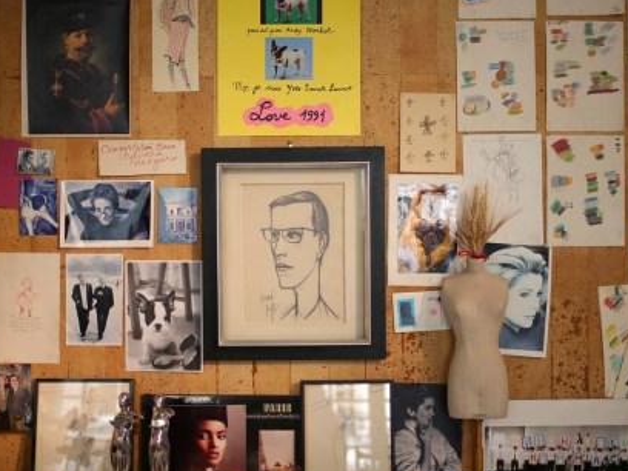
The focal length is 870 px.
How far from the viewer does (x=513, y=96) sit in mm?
2381

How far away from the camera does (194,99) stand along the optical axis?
94.3 inches

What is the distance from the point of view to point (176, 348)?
2.40 meters

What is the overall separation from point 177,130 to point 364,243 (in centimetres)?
60

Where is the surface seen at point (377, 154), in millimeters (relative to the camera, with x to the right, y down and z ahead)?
(173, -219, 2353)

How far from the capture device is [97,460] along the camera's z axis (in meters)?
2.36

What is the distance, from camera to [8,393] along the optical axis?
2.41 meters

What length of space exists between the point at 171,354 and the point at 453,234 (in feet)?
2.76

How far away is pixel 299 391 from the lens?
2.39 meters

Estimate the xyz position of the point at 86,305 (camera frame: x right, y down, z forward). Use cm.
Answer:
(-63, 19, 241)

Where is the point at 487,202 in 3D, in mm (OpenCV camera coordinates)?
(474, -91, 2374)

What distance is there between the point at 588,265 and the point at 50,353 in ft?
4.94

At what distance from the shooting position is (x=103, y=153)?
2.40 meters

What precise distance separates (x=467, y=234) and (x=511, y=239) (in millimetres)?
143

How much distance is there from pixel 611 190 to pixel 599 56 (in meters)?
0.37

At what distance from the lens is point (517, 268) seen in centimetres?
238

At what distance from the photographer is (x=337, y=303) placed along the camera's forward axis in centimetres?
238

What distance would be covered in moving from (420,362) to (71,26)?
134 centimetres
